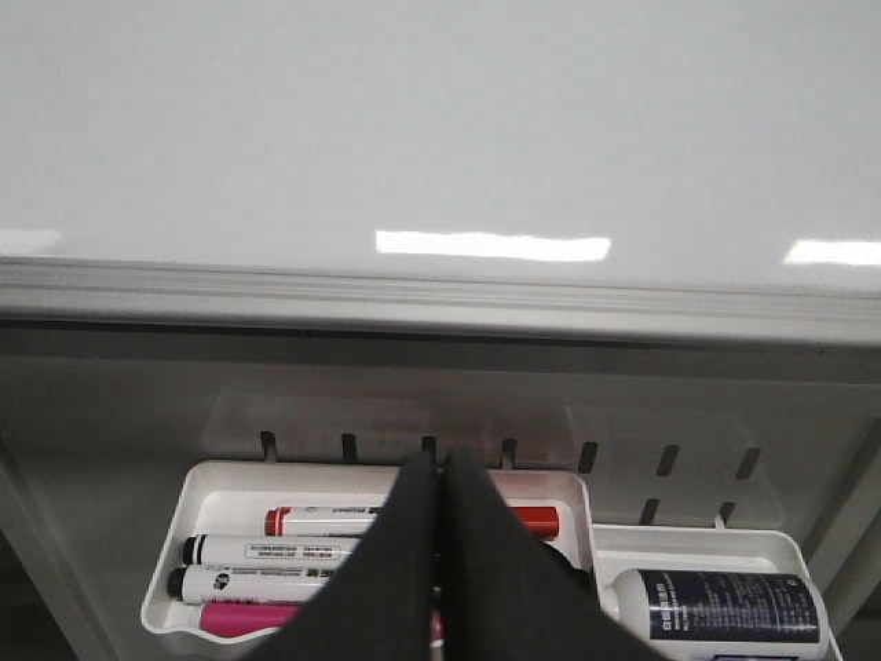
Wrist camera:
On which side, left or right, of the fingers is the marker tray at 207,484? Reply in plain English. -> In the photo, the marker tray at 207,484 is found to the left of the gripper.
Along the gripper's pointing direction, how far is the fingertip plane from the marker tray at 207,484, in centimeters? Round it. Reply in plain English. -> The marker tray at 207,484 lies ahead of the gripper tips, along the gripper axis, by 19 cm.
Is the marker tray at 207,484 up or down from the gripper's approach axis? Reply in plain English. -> For pointing at the marker tray at 207,484, the required vertical shift in the end effector's frame is down.
